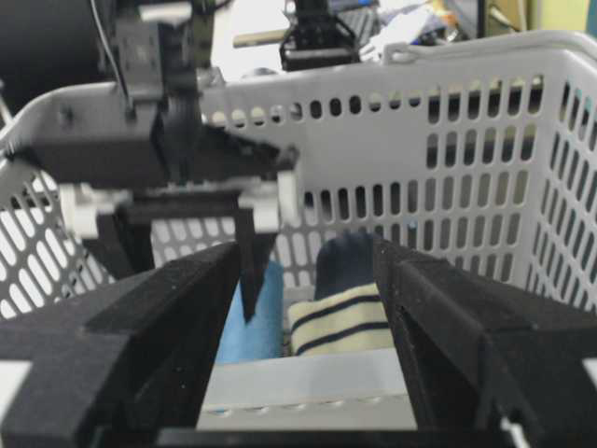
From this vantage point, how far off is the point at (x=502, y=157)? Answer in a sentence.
The estimated depth of the point at (x=502, y=157) from the camera is 17.4 in.
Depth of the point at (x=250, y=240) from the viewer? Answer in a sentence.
From the viewpoint of this photo, the point at (x=250, y=240) is 13.0 in away.
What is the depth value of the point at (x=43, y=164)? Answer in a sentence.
The range from the camera to the point at (x=43, y=164) is 11.5 in.
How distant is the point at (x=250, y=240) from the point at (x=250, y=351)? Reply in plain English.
Straight-line distance, the point at (x=250, y=351) to the point at (x=250, y=240): 3.0 in.
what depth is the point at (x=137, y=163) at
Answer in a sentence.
Seen from the camera, the point at (x=137, y=163) lies at a depth of 11.3 in.
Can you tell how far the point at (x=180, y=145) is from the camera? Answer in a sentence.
The scene depth at the point at (x=180, y=145) is 11.4 in.
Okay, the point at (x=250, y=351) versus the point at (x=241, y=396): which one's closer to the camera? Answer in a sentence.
Comparing the point at (x=250, y=351) and the point at (x=241, y=396), the smaller distance from the camera belongs to the point at (x=241, y=396).
